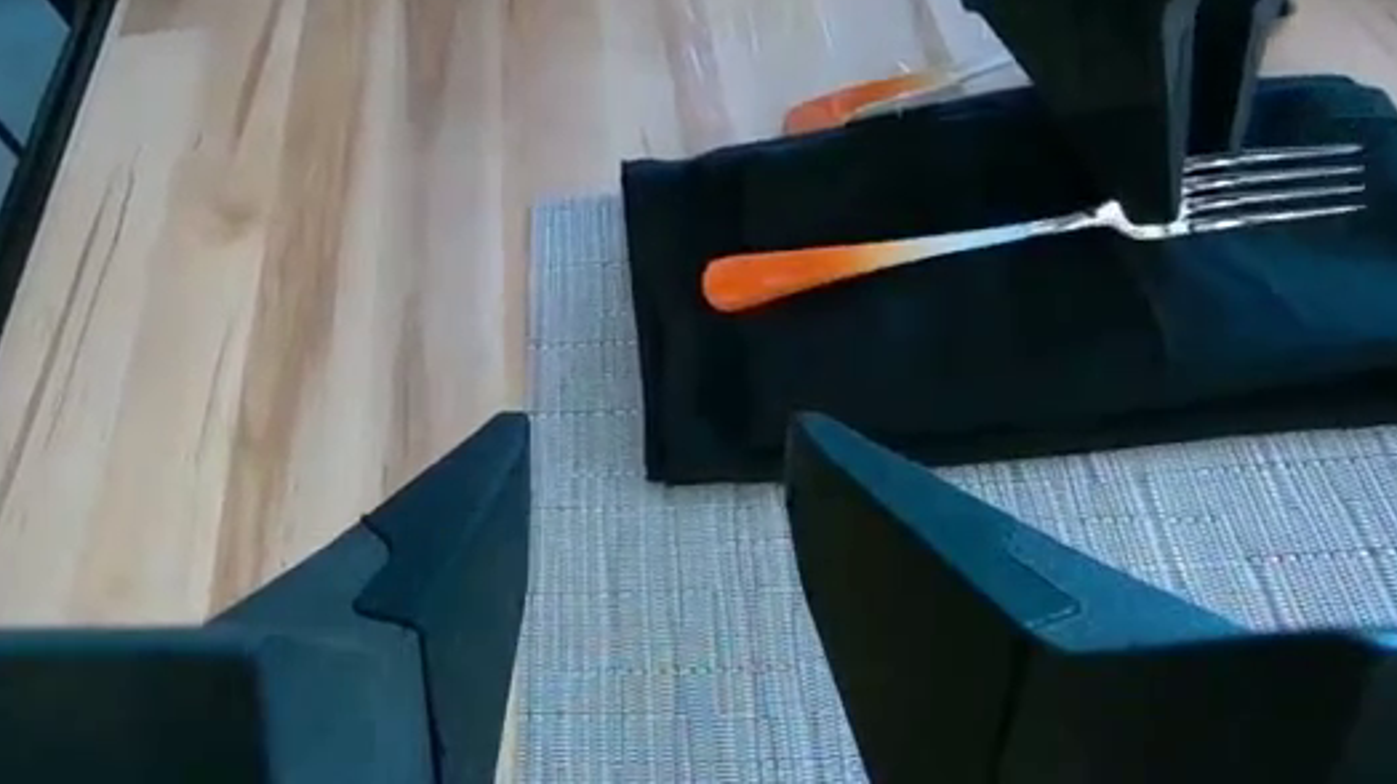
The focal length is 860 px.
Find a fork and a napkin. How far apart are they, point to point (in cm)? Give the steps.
Fork: pixel (1249, 188), depth ≈ 25.5 cm
Napkin: pixel (1083, 342), depth ≈ 24.3 cm
Difference in the image plane ≈ 7.3 cm
Depth difference = 25.5 - 24.3 = 1.2 cm
Distance = √(difference in the image plane² + depth difference²) = √(7.3² + 1.2²) = 7.4 cm
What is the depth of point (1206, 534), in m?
0.226
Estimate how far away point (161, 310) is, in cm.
30.8
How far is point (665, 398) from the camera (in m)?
0.255
